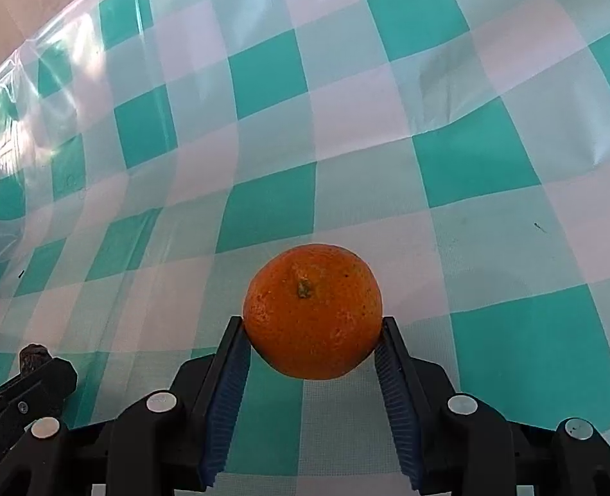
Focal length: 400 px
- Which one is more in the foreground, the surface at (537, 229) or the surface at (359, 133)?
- The surface at (537, 229) is closer.
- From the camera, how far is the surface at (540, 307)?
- That's 12.6 centimetres.
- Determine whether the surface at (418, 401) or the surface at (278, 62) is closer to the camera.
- That's the surface at (418, 401).
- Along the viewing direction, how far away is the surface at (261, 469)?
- It's 12.7 centimetres away.
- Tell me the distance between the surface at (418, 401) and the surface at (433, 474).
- Around 1.9 centimetres.
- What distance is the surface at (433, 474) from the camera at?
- Its depth is about 6.5 centimetres.
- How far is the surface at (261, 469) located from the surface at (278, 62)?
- About 25.2 centimetres, straight-line.
